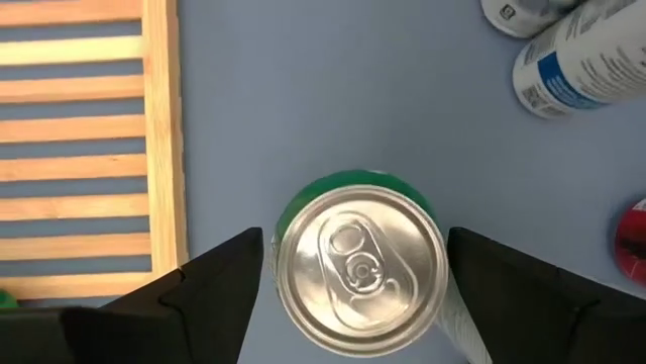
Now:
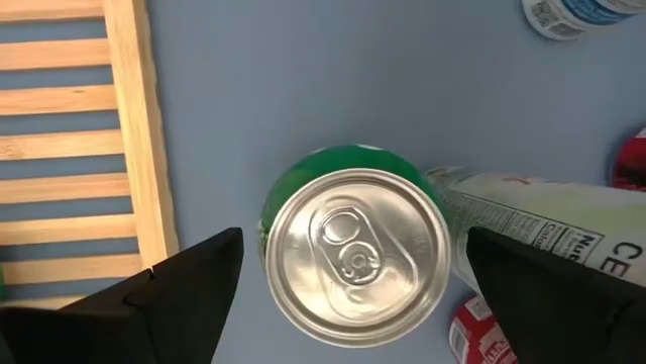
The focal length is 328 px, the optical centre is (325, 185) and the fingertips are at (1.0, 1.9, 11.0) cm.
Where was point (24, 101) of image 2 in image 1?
[66, 167]
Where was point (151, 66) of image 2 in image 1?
[180, 137]
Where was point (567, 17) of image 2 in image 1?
[554, 102]
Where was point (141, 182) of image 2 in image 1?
[162, 241]
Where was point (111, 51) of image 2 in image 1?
[146, 125]
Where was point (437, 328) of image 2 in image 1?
out of view
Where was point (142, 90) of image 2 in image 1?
[170, 159]
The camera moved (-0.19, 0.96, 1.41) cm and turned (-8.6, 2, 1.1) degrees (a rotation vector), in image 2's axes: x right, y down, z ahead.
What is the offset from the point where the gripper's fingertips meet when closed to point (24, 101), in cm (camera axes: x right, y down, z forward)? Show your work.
In image 1: (66, 167)
Lens distortion: small
Without the rotation = (66, 167) rotated by (8.6, -2, -1.1) degrees = (41, 121)
Disparity in y = 121 - 101 = 20 px
Pixels from centre = 121 - 185 = -64 px
Depth = (focal length * move down - pixels from centre * move ahead) / disparity = (328 * 0.96 - (-64) * 1.41) / 20 = (314.88 - (-90.24)) / 20 = 405.12 / 20 = 20.3 cm
Right of the camera ~ -18.9 cm
Down from the camera ~ -5.3 cm
From the fingertips = (right, down, depth) - fingertips = (-18.9, -5.3, 20.3) - (1.0, 1.9, 11.0) = (-19.9, -7.2, 9.3) cm
Between the fingers? no
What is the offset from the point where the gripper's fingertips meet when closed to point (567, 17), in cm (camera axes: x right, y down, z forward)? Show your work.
In image 1: (554, 102)
Lens distortion: small
Without the rotation = (554, 102) rotated by (8.6, -2, -1.1) degrees = (546, 45)
Disparity in y = 45 - 17 = 28 px
Pixels from centre = 45 - 185 = -140 px
Depth = (focal length * move down - pixels from centre * move ahead) / disparity = (328 * 0.96 - (-140) * 1.41) / 28 = (314.88 - (-197.4)) / 28 = 512.28 / 28 = 18.3 cm
Right of the camera ~ 13.7 cm
Down from the camera ~ -9.5 cm
From the fingertips = (right, down, depth) - fingertips = (13.7, -9.5, 18.3) - (1.0, 1.9, 11.0) = (12.7, -11.4, 7.3) cm
Between the fingers? no
